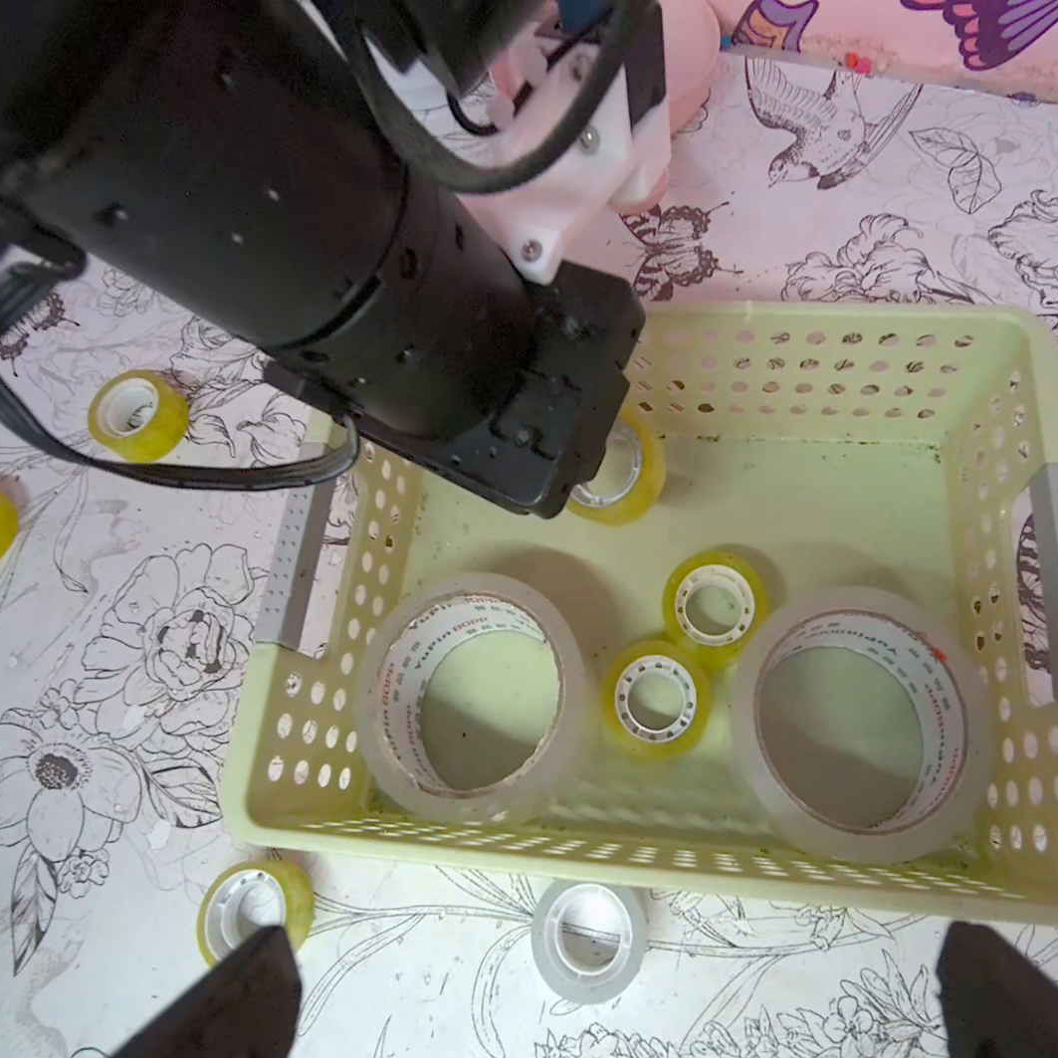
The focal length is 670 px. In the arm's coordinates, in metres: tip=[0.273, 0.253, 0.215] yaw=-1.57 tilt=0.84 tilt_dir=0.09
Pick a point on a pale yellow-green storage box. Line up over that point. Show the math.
Pale yellow-green storage box: pixel (860, 433)
Where the gripper would land: (670, 903)
Error right in the image: about 0.099 m
Error up in the image: about 0.206 m
Image right, in the arm's axes = (cos(yaw), sin(yaw)) = (cos(-1.57), sin(-1.57)) = (0.001, -1.000)
Image up, in the arm's axes = (-sin(yaw), cos(yaw)) = (1.000, 0.001)
Move = error right * image right + error up * image up = 0.099 * (0.001, -1.000) + 0.206 * (1.000, 0.001) = (0.206, -0.099) m
Goal = tip + move = (0.273, 0.253) + (0.206, -0.099) = (0.479, 0.154) m
Distance to move = sqrt(0.206^2 + (-0.099)^2) = 0.229 m
Lined up already (within 0.02 m)? 0.229 >= 0.02, so no
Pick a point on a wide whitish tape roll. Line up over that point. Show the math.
Wide whitish tape roll: pixel (873, 624)
Where the gripper would land: (670, 903)
Error right in the image: about 0.087 m
Error up in the image: about 0.102 m
Image right, in the arm's axes = (cos(yaw), sin(yaw)) = (cos(-1.57), sin(-1.57)) = (0.001, -1.000)
Image up, in the arm's axes = (-sin(yaw), cos(yaw)) = (1.000, 0.001)
Move = error right * image right + error up * image up = 0.087 * (0.001, -1.000) + 0.102 * (1.000, 0.001) = (0.102, -0.087) m
Goal = tip + move = (0.273, 0.253) + (0.102, -0.087) = (0.375, 0.166) m
Distance to move = sqrt(0.102^2 + (-0.087)^2) = 0.134 m
Lined up already (within 0.02 m)? 0.134 >= 0.02, so no
